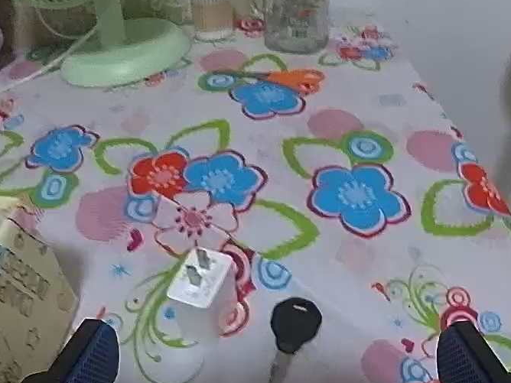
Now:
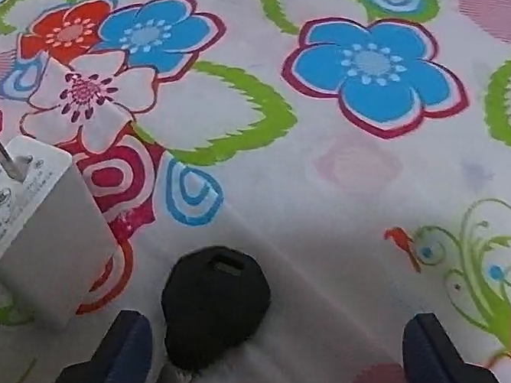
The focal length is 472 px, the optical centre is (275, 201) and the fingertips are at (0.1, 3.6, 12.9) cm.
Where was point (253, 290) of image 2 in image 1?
[314, 316]
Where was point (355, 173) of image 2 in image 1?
[353, 258]
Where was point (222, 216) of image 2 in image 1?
[292, 283]
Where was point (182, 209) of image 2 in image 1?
[269, 282]
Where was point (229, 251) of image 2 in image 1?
[300, 299]
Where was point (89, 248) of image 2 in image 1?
[224, 304]
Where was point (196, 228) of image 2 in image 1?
[279, 290]
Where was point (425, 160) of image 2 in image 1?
[389, 248]
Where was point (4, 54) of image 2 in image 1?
[117, 188]
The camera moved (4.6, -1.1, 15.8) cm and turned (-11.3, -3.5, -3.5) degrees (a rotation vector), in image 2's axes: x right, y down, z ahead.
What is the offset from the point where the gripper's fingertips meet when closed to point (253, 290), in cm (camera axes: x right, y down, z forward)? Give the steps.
Same point in image 1: (314, 316)
Lens distortion: small
With the camera's turn undone = (314, 316) rotated by (11.3, 3.5, 3.5) degrees = (338, 224)
Shift in x = 338 - 253 = 85 px
Pixels from centre = 338 - 275 = 63 px
Depth = (focal length * move right - pixels from centre * move ahead) / shift = (472 * 4.6 - 63 * 15.8) / 85 = (2171.2 - 995.4) / 85 = 1175.8 / 85 = 13.8 cm
Right of the camera = (x - centre x) * depth / focal length = (253 - 275) * 13.8 / 472 = -0.6 cm
Down from the camera = (y - centre y) * depth / focal length = (290 - 201) * 13.8 / 472 = 2.6 cm
Offset = (right, down, depth) - fingertips = (-0.6, 2.6, 13.8) - (0.1, 3.6, 12.9) = (-0.7, -1.0, 0.9) cm
Between the fingers? maybe
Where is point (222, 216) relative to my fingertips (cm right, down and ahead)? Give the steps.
Same point in image 1: (292, 283)
Lens distortion: small
With the camera's turn undone = (292, 283) rotated by (11.3, 3.5, 3.5) degrees = (318, 191)
Shift in x = 318 - 222 = 96 px
Pixels from centre = 318 - 275 = 43 px
Depth = (focal length * move right - pixels from centre * move ahead) / shift = (472 * 4.6 - 43 * 15.8) / 96 = (2171.2 - 679.4) / 96 = 1491.8 / 96 = 15.5 cm
Right of the camera = (x - centre x) * depth / focal length = (222 - 275) * 15.5 / 472 = -1.7 cm
Down from the camera = (y - centre y) * depth / focal length = (216 - 201) * 15.5 / 472 = 0.5 cm
Offset = (right, down, depth) - fingertips = (-1.7, 0.5, 15.5) - (0.1, 3.6, 12.9) = (-1.8, -3.1, 2.6) cm
Between the fingers? no
